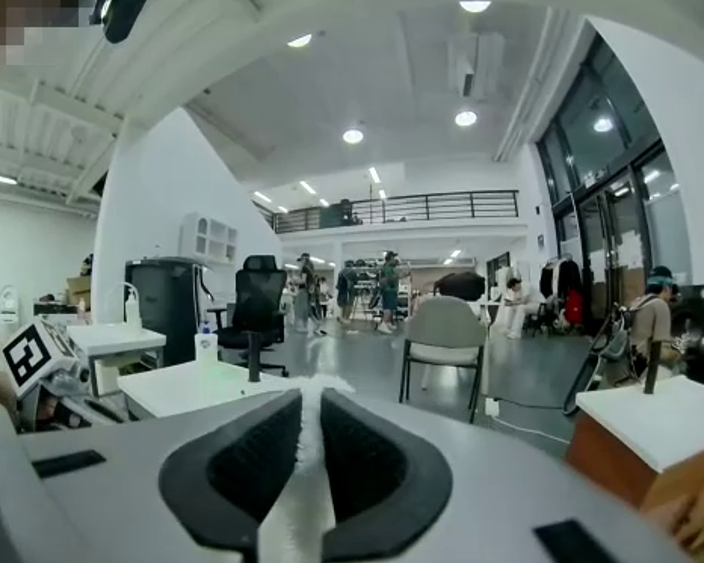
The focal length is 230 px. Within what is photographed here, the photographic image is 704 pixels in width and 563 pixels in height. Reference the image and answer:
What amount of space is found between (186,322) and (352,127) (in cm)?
633.6

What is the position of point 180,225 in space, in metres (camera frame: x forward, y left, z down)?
(2.621, 2.409, -0.806)

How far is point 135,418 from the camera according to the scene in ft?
1.615

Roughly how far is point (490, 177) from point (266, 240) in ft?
21.235

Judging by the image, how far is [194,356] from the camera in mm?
1625

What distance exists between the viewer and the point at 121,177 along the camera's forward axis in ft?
4.195

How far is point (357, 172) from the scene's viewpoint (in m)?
6.839

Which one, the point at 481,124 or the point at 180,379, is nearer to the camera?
the point at 180,379

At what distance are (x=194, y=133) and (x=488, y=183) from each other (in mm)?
7310

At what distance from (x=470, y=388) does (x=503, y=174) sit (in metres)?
6.664

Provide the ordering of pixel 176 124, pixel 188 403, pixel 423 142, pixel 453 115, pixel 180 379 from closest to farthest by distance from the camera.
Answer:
pixel 188 403 → pixel 180 379 → pixel 176 124 → pixel 453 115 → pixel 423 142

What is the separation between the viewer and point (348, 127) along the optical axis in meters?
5.626

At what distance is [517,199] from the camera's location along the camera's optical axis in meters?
5.646

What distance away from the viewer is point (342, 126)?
5557mm

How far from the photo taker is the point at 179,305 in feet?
4.990

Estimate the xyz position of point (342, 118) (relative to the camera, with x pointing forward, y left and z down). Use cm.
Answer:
(531.1, 13.2, -434.0)

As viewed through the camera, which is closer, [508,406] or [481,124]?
[508,406]

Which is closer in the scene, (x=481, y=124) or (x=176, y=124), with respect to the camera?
(x=176, y=124)

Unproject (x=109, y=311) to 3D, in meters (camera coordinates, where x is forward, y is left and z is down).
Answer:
(1.243, 1.976, 0.268)

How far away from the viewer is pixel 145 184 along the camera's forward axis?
1997 mm

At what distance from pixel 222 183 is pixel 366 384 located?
3930 millimetres

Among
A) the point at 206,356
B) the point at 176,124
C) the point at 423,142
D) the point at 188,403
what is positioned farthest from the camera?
the point at 423,142

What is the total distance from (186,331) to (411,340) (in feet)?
5.741
